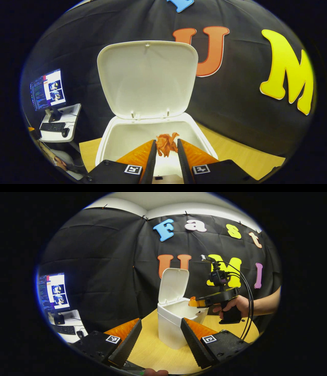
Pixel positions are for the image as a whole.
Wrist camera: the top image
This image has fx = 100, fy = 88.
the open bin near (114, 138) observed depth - 20 cm
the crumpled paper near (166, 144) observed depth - 13 cm
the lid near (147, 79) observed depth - 19 cm
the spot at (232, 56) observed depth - 29 cm
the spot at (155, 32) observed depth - 58 cm
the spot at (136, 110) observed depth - 22 cm
